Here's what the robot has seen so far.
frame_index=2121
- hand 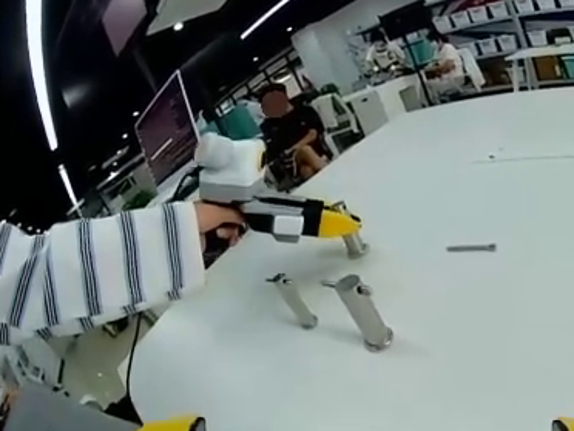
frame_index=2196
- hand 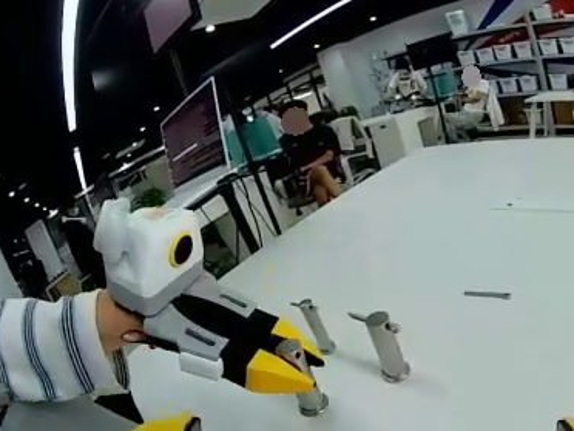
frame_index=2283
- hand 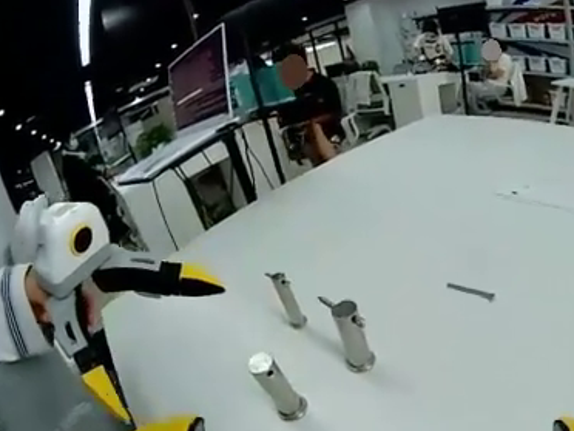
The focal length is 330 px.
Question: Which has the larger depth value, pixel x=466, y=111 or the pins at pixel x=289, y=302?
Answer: Pixel x=466, y=111 is more distant.

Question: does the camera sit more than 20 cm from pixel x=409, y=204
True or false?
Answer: true

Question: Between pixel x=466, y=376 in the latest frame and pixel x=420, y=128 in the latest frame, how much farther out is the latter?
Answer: 72.0 cm, approximately.

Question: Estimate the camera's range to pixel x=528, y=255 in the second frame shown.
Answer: It's about 31.3 cm away.

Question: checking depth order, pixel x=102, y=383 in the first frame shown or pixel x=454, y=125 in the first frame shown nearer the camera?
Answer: Pixel x=454, y=125 in the first frame shown sits closer.

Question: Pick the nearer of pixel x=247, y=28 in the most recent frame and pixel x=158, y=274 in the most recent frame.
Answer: Pretty sure it's pixel x=158, y=274 in the most recent frame.

